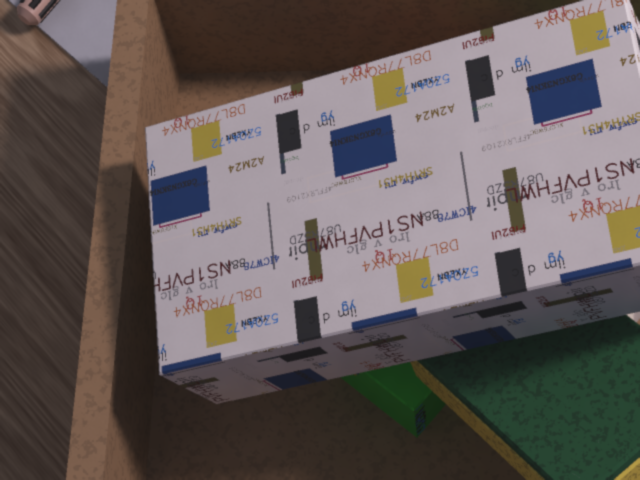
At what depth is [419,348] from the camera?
544 mm

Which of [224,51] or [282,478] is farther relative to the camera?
[224,51]

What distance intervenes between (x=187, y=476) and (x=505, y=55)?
22.5 centimetres

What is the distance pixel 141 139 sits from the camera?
62.1cm

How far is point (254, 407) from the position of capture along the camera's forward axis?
24.84 inches

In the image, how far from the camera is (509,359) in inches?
21.72

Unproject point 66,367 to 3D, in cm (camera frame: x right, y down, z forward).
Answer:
(-11.2, 5.6, 65.2)

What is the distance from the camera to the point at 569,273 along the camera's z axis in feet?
1.62

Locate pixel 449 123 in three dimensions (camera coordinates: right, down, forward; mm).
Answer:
(46, -42, 529)

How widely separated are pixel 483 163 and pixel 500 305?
1.99 inches

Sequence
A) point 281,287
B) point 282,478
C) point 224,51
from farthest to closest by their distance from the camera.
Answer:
point 224,51, point 282,478, point 281,287

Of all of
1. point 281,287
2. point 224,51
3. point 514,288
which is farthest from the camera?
point 224,51

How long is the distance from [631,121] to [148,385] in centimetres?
24.1

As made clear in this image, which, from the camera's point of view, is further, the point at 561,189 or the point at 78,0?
the point at 78,0

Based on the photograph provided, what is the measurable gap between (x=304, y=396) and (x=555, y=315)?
0.14 meters

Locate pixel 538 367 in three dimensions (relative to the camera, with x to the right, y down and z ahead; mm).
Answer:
(80, 47, 546)

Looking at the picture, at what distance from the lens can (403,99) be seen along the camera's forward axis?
53.9cm

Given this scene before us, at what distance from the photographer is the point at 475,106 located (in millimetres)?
527

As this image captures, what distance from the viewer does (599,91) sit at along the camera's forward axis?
20.09 inches

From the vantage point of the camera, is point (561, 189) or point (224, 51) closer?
point (561, 189)

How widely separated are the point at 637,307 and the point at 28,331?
0.915 feet

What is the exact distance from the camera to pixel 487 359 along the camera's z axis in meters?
0.56

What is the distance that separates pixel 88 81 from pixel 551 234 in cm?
29.6
